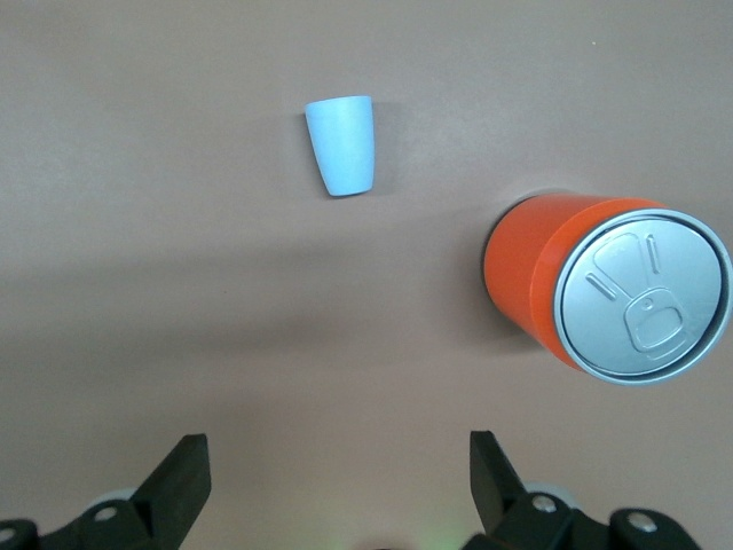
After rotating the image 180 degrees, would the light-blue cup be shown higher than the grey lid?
no
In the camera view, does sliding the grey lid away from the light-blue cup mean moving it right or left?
right
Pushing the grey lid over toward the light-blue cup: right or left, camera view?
left
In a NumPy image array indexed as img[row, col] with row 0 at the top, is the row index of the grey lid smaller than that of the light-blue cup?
no
